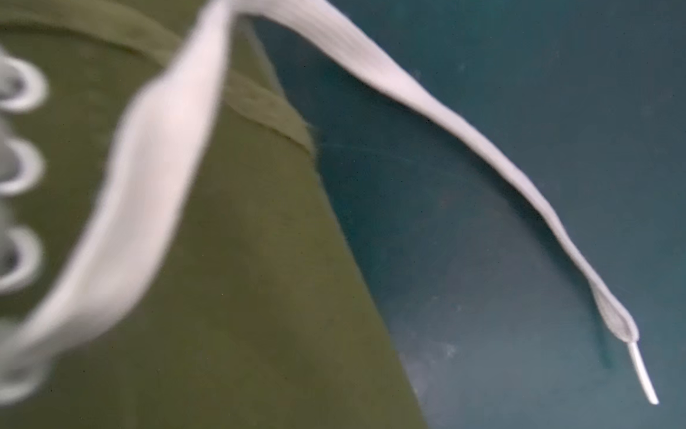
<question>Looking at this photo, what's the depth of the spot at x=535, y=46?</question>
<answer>0.132 meters.</answer>
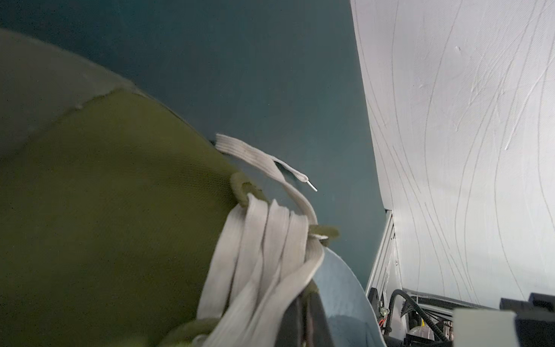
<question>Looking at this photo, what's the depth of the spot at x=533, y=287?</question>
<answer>0.504 meters.</answer>
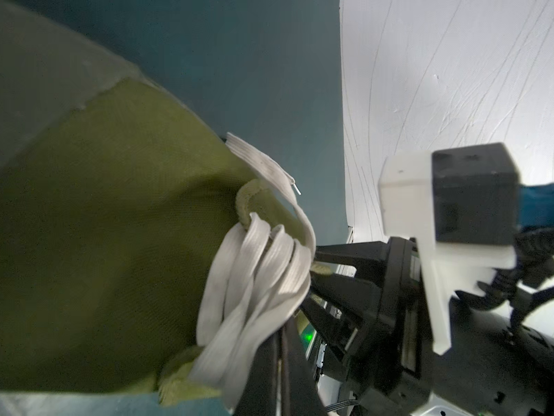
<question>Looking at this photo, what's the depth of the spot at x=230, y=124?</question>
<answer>0.164 meters.</answer>
